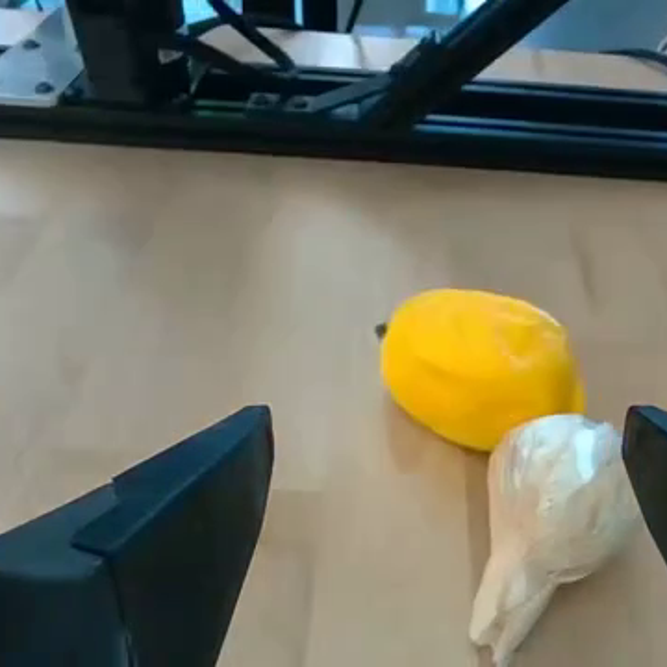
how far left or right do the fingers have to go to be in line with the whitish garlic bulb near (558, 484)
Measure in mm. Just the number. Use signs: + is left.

-32

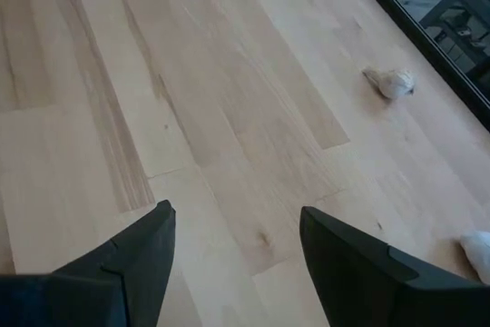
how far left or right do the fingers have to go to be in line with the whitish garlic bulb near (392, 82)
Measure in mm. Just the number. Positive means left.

-220

